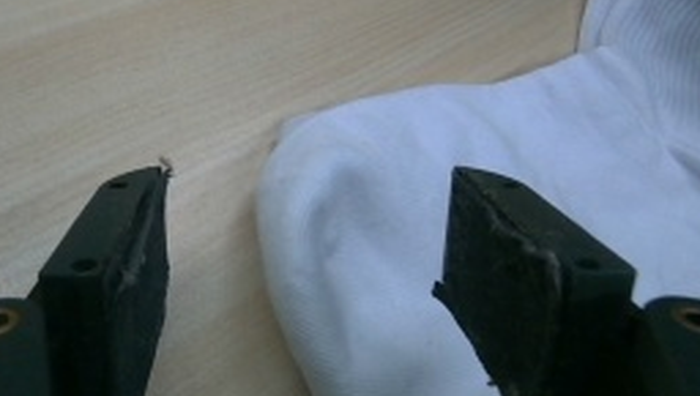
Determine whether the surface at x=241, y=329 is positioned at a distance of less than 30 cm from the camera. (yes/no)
yes
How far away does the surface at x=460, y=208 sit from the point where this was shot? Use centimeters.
Around 9.9 cm.
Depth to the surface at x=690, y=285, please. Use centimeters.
About 19.3 cm from the camera.
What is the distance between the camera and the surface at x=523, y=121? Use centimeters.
About 19.7 cm.
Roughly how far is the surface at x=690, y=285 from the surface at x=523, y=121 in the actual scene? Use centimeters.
~6.8 cm
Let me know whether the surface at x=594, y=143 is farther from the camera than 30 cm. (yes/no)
no
